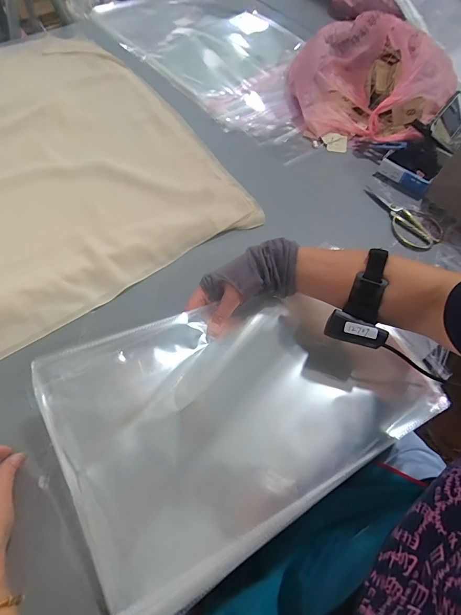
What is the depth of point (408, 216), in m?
0.623
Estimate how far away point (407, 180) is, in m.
0.651
